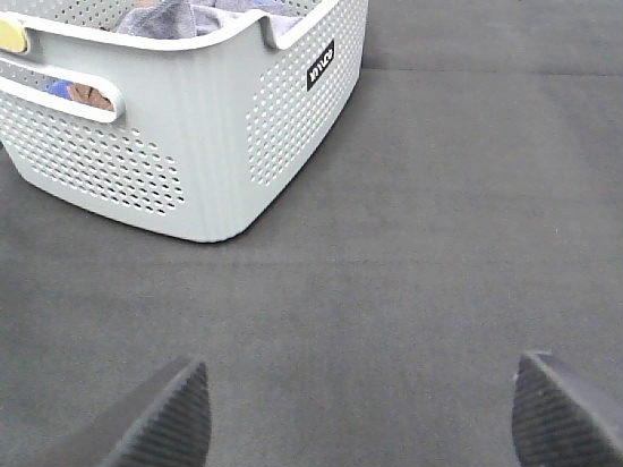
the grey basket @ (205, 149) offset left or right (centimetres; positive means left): 10.6
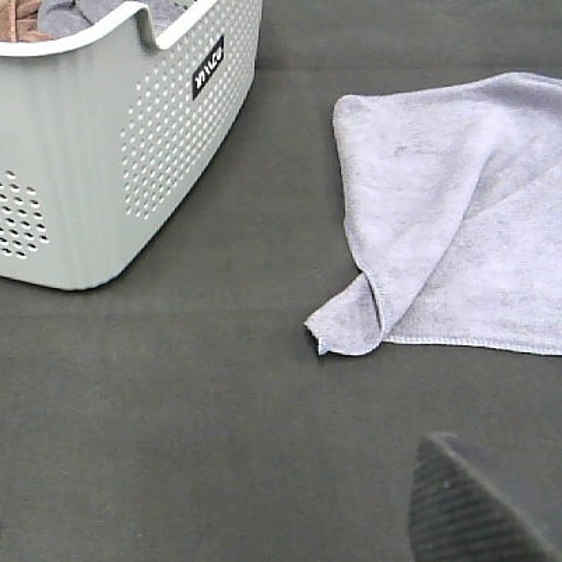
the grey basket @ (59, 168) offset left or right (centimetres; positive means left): 7.8
